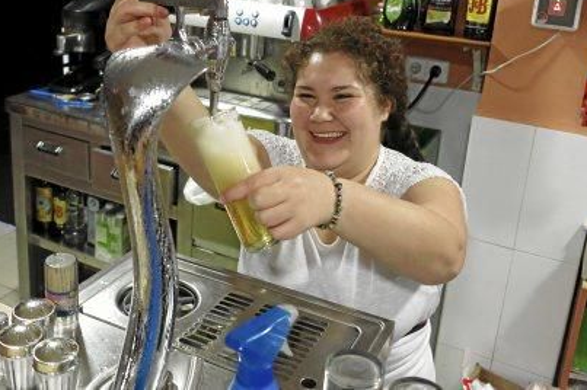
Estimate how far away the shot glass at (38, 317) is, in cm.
85.1
